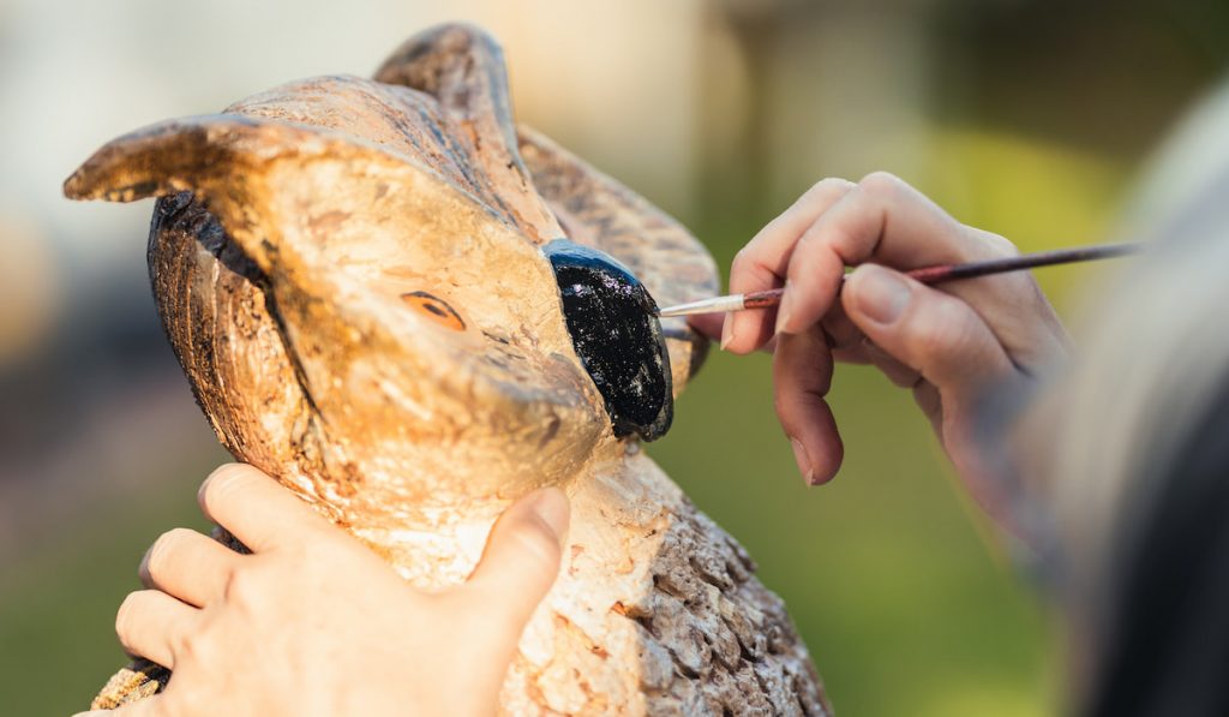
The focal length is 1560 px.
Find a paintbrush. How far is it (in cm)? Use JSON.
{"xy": [923, 276], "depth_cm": 37.1}
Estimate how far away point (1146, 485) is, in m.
0.262
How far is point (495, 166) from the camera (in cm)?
40.9
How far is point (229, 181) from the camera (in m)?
0.325
